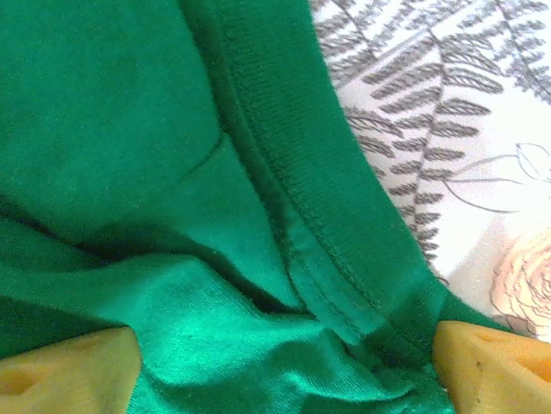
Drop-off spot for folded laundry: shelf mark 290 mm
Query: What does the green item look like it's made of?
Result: It looks like a soft knit fabric, possibly cotton.
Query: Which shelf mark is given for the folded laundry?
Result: 290 mm
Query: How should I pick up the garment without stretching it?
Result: Gently, without tugging the edge
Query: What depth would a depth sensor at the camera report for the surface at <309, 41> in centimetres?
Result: roughly 6.9 cm
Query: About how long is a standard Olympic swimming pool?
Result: 50 metres
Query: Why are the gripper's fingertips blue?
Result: They're not blue, they're yellow-orange
